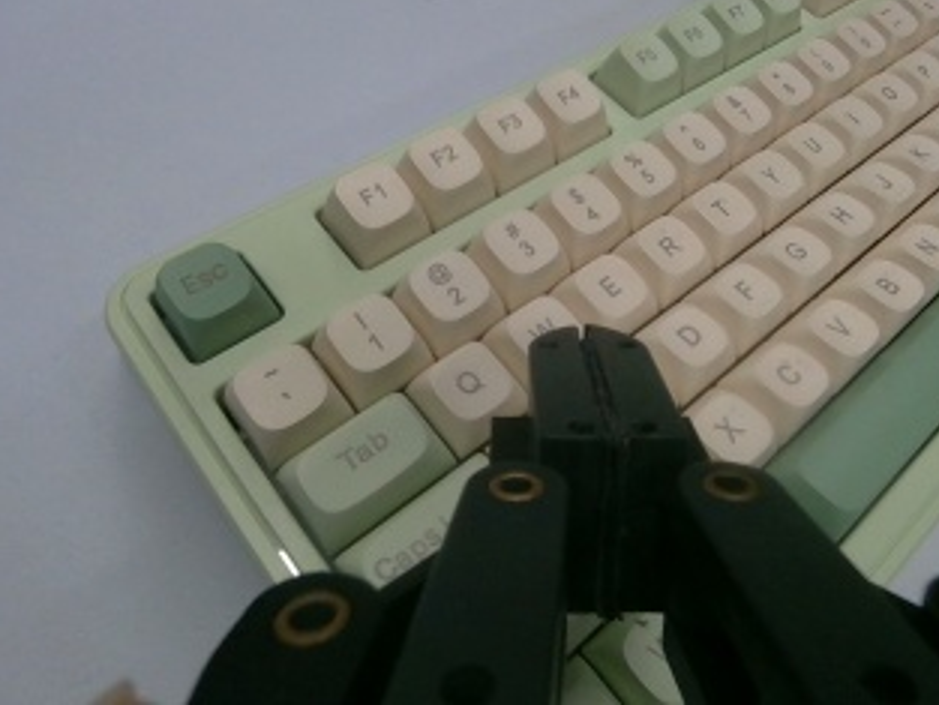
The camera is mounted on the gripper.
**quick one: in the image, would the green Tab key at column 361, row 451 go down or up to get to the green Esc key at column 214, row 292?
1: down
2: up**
2

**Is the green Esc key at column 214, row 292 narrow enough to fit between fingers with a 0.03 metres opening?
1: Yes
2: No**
1

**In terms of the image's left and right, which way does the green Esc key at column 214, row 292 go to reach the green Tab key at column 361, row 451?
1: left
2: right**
2

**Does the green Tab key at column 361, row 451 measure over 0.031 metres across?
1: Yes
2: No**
2

